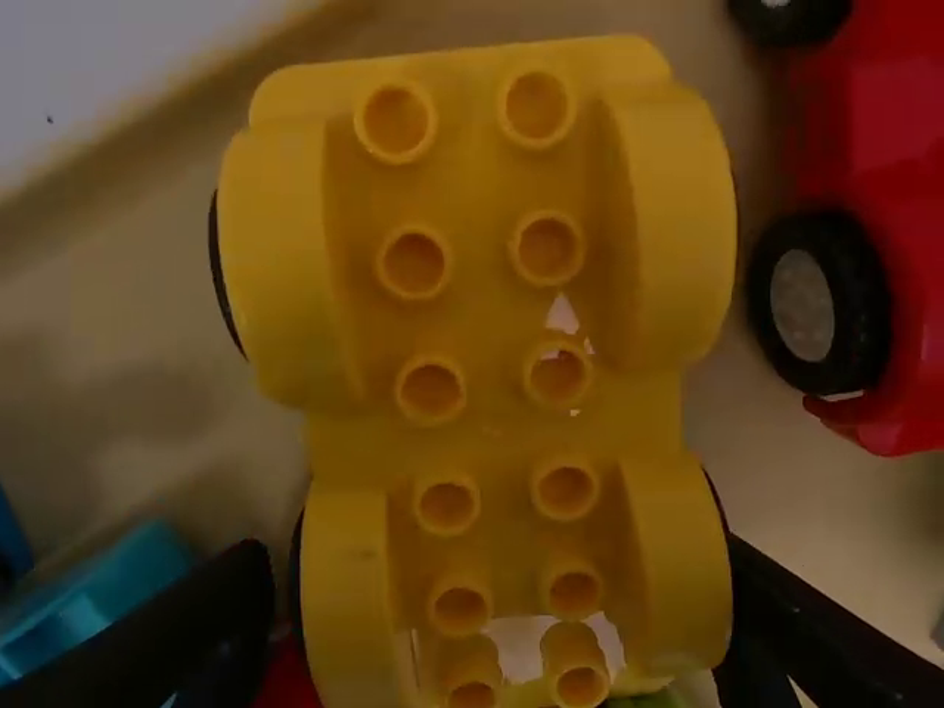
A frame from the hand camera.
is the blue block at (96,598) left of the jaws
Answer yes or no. Yes.
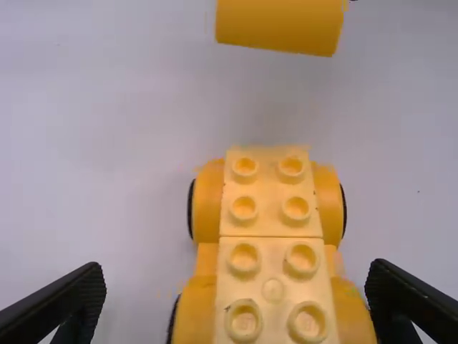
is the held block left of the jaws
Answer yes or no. No.
